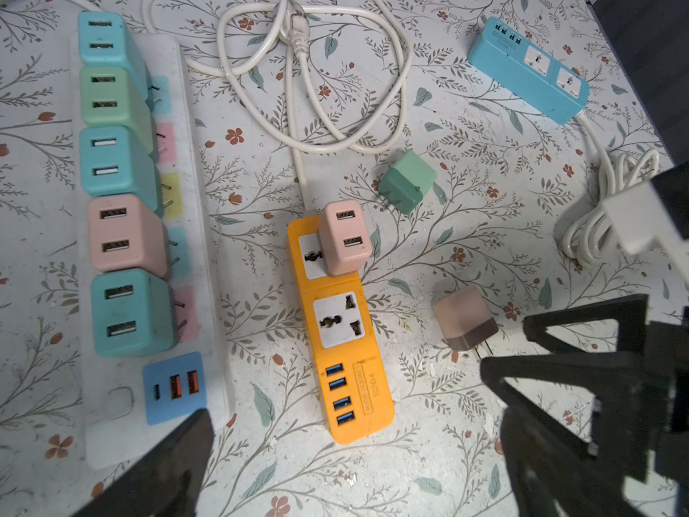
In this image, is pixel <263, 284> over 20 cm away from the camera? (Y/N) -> Y
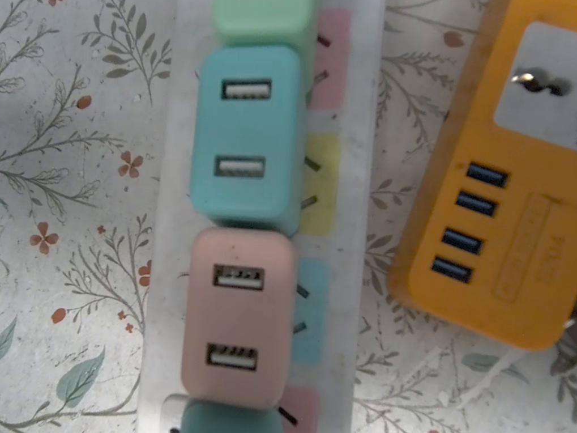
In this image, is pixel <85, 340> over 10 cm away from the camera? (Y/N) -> Y
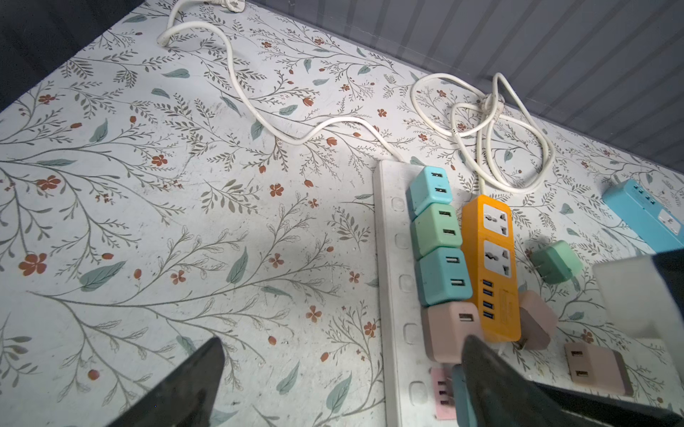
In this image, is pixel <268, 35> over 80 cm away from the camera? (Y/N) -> N
